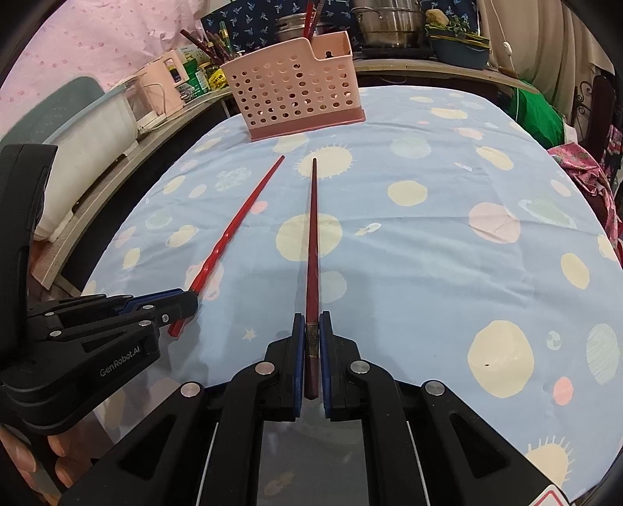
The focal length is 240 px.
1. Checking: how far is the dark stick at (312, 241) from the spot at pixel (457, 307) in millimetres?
about 109 millimetres
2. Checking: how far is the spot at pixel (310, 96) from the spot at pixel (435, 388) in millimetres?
about 352 millimetres
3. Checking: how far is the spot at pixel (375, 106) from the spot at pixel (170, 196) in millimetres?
about 368 millimetres
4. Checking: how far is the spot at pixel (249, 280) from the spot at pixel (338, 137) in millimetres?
about 218 millimetres
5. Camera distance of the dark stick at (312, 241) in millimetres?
about 175 millimetres
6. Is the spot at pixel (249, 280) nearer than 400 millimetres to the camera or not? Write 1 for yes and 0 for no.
1
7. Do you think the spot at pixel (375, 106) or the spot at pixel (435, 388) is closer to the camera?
the spot at pixel (435, 388)
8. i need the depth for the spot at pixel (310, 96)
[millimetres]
about 281 millimetres
